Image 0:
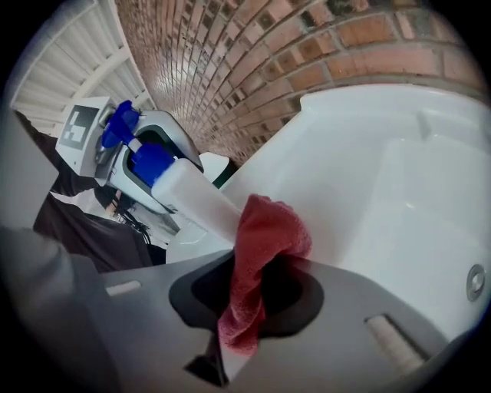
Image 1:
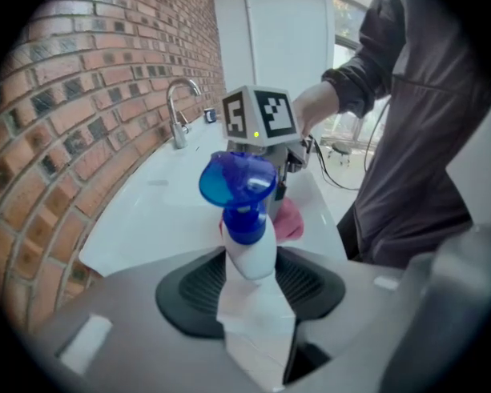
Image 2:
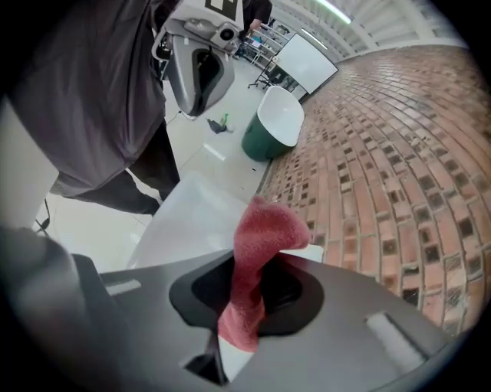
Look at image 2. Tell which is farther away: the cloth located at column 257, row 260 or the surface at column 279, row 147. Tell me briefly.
The surface at column 279, row 147 is more distant.
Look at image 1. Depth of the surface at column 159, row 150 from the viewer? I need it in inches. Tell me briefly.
It's 15.4 inches away.
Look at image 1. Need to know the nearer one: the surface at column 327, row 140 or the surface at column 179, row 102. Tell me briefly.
The nearer one is the surface at column 179, row 102.
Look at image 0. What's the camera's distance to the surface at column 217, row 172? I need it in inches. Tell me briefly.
50.9 inches, roughly.
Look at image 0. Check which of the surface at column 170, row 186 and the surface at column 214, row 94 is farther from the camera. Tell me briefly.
The surface at column 214, row 94 is more distant.
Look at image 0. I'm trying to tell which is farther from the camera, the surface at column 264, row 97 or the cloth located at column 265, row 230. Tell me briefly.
The surface at column 264, row 97, I'd say.
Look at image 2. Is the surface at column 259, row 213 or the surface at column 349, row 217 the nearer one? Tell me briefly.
The surface at column 259, row 213, it seems.
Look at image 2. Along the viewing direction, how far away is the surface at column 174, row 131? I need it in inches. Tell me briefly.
48.1 inches from the camera.
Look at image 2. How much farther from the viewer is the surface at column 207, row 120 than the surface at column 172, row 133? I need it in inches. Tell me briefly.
Approximately 9.8 inches.
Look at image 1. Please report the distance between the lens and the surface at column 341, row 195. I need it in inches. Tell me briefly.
About 51.1 inches.
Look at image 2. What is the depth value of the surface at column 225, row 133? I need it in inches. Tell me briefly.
It's 59.0 inches away.
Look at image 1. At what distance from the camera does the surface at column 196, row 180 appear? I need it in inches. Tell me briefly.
It's roughly 12.8 inches from the lens.
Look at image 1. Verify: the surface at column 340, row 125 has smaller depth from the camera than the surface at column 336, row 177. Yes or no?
No.
